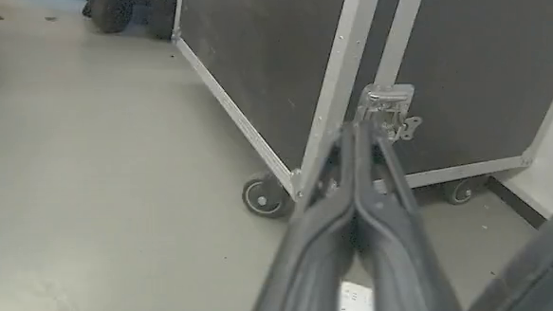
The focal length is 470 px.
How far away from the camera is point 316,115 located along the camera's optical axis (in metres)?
0.79

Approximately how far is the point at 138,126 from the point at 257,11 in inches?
22.99

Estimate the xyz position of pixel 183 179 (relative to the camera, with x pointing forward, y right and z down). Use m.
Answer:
(1.185, -0.221, 0.056)

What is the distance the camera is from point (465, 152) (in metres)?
1.02

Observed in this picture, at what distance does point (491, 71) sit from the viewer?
89.1 cm

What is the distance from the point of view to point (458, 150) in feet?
3.27

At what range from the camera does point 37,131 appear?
125.8 centimetres

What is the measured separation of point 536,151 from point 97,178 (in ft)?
3.64

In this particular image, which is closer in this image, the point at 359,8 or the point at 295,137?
the point at 359,8

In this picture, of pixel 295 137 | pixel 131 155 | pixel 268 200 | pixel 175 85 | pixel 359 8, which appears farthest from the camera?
pixel 175 85

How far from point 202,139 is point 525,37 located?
89.1 cm

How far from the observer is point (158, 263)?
93.4cm

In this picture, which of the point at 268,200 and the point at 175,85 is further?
the point at 175,85

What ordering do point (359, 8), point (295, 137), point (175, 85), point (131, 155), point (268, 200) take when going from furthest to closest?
point (175, 85)
point (131, 155)
point (268, 200)
point (295, 137)
point (359, 8)

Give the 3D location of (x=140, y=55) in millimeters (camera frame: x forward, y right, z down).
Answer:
(1862, -518, -388)

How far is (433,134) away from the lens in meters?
0.92

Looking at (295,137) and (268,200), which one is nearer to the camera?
(295,137)

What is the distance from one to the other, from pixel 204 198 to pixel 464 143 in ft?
2.00

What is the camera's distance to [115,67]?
1.71m

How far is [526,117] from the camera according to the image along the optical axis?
1054 mm

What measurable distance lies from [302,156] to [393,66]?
232 millimetres

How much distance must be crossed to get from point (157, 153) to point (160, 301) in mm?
496

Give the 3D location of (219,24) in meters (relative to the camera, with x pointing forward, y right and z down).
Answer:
(1.129, -0.138, -0.317)
